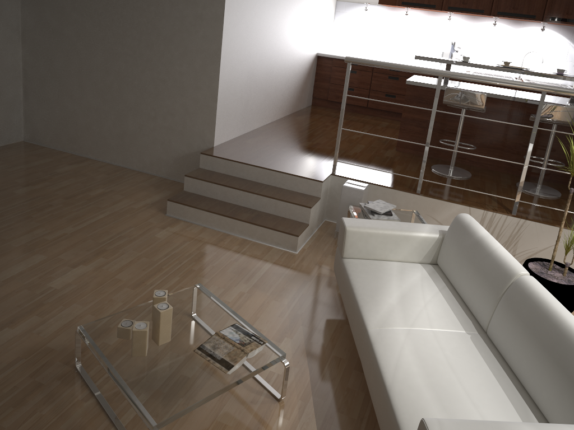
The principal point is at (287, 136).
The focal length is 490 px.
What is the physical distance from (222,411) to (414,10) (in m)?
6.31

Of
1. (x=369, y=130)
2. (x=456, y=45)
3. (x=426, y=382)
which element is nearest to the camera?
(x=426, y=382)

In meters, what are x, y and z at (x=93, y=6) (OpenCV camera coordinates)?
(-1.97, -1.32, 5.00)

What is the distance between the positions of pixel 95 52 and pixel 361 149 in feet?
9.83

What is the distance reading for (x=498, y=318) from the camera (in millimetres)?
2347

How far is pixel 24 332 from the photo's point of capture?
2.63 metres

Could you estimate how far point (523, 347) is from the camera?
213 cm

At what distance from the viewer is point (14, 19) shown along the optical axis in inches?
209

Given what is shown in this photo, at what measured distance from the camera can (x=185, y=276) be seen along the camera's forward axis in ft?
10.9

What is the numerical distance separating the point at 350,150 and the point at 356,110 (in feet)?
7.05

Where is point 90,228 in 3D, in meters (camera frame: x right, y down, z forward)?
(-1.54, 0.72, 3.85)

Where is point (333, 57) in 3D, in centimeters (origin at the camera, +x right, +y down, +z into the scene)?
(69, -115, 720)

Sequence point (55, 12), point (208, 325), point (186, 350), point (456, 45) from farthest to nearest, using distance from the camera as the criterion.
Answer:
point (456, 45)
point (55, 12)
point (208, 325)
point (186, 350)

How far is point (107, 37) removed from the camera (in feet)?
16.4

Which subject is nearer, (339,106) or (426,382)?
(426,382)

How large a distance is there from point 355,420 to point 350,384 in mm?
229

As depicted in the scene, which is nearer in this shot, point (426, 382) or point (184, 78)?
point (426, 382)

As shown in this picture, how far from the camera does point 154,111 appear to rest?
4977 millimetres

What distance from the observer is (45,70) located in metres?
5.40

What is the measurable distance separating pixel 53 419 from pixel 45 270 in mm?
1280

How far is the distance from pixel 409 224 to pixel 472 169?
7.21ft

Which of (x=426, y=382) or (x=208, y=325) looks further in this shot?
(x=208, y=325)

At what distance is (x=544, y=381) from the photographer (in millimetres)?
1964
